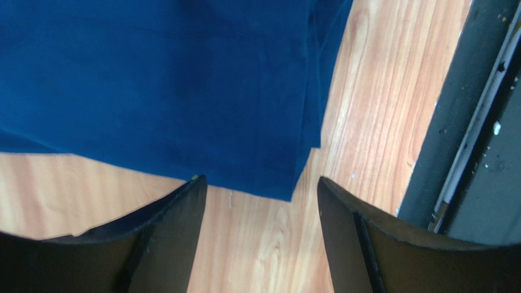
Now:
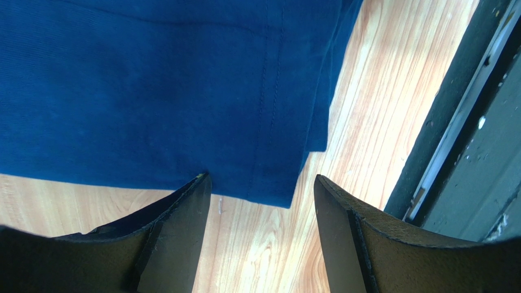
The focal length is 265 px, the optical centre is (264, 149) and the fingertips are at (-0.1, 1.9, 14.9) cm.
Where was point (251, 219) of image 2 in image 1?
[259, 216]
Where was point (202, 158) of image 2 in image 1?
[209, 152]
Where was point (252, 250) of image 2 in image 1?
[261, 248]
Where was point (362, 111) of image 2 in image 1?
[360, 115]
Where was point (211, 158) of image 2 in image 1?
[216, 151]
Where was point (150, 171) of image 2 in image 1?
[168, 161]
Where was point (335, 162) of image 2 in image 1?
[337, 164]
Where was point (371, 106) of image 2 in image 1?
[369, 110]
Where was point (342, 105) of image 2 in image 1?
[339, 109]
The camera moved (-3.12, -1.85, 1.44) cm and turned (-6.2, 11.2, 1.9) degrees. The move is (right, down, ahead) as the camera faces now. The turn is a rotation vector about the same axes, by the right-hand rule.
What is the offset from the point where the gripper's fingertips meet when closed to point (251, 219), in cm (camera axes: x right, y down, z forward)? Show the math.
Same point in image 1: (259, 216)
Lens distortion: small
Without the rotation = (259, 216) rotated by (6.2, -11.2, -1.9) degrees = (209, 188)
Shift in x = 209 − 251 = -42 px
Pixels from centre = 209 − 264 = -55 px
Depth = (focal length × move right − pixels from centre × move ahead) ÷ shift = (265 × (-3.12) − (-55) × 1.44) ÷ (-42) = (-826.8 − (-79.2)) ÷ (-42) = -747.6 ÷ (-42) = 17.8 cm
Right of the camera = (x − centre x) × depth ÷ focal length = (251 − 264) × 17.8 ÷ 265 = -0.9 cm
Down from the camera = (y − centre y) × depth ÷ focal length = (219 − 149) × 17.8 ÷ 265 = 4.7 cm
From the fingertips = (right, down, depth) − fingertips = (-0.9, 4.7, 17.8) − (-0.1, 1.9, 14.9) = (-0.8, 2.8, 2.9) cm
If I closed now, would that point be between the fingertips? no
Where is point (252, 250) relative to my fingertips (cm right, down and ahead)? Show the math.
Same point in image 1: (261, 248)
Lens distortion: small
Without the rotation = (261, 248) rotated by (6.2, -11.2, -1.9) degrees = (212, 219)
Shift in x = 212 − 252 = -40 px
Pixels from centre = 212 − 264 = -52 px
Depth = (focal length × move right − pixels from centre × move ahead) ÷ shift = (265 × (-3.12) − (-52) × 1.44) ÷ (-40) = (-826.8 − (-74.88)) ÷ (-40) = -751.92 ÷ (-40) = 18.8 cm
Right of the camera = (x − centre x) × depth ÷ focal length = (252 − 264) × 18.8 ÷ 265 = -0.9 cm
Down from the camera = (y − centre y) × depth ÷ focal length = (250 − 149) × 18.8 ÷ 265 = 7.2 cm
From the fingertips = (right, down, depth) − fingertips = (-0.9, 7.2, 18.8) − (-0.1, 1.9, 14.9) = (-0.8, 5.3, 3.9) cm
If I closed now, would that point be between the fingertips? no
